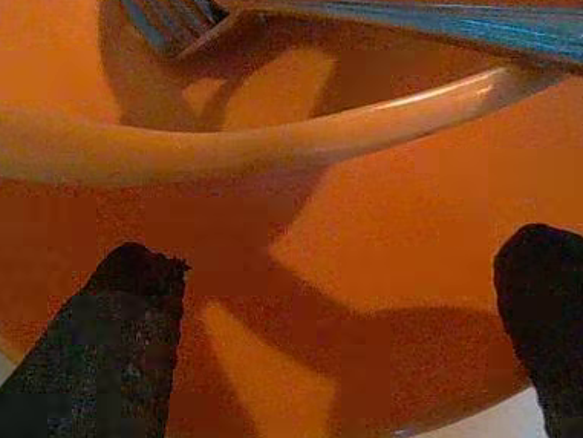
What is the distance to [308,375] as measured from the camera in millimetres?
111

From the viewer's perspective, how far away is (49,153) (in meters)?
0.071

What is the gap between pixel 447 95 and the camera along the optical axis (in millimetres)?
70

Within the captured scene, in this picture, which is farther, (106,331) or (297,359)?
(297,359)

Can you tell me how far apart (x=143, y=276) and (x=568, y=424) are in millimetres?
59

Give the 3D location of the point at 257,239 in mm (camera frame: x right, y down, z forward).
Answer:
(-7, 5, 137)

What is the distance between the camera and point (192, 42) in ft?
0.525

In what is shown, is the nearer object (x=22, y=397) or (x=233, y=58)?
(x=22, y=397)

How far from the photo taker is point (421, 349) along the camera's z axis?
11.2cm

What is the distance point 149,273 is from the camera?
0.283 ft

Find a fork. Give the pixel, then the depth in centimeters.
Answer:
[169, 6], 16.1 centimeters

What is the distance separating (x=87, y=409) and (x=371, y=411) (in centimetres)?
5.4

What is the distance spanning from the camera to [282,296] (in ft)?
0.407

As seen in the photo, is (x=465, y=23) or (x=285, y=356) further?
(x=285, y=356)

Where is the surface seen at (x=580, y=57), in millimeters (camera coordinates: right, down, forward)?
(32, -18, 68)

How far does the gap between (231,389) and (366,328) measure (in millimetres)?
27

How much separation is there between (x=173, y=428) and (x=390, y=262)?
0.176 ft

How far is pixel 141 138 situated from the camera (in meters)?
0.070
